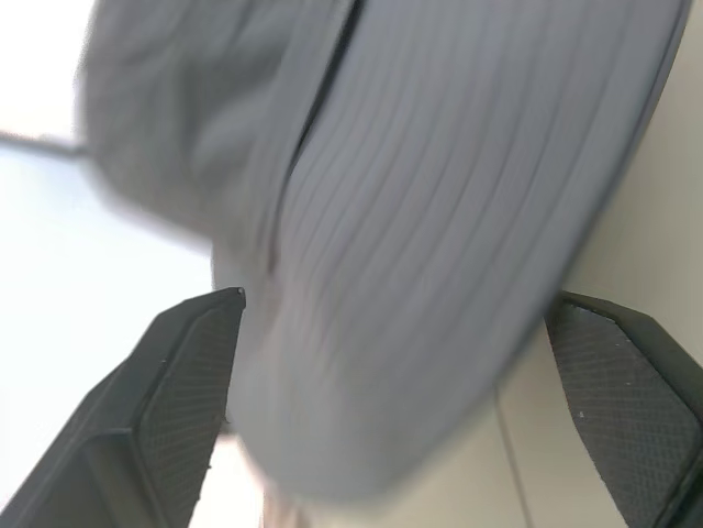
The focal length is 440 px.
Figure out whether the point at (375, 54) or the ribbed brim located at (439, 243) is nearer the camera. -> ribbed brim located at (439, 243)
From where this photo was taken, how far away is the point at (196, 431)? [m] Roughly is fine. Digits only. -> 0.07
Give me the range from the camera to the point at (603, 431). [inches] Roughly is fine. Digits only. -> 3
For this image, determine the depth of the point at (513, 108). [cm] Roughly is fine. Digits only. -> 9
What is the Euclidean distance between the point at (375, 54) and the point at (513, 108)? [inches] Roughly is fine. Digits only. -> 3
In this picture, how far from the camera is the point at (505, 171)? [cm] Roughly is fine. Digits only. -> 9
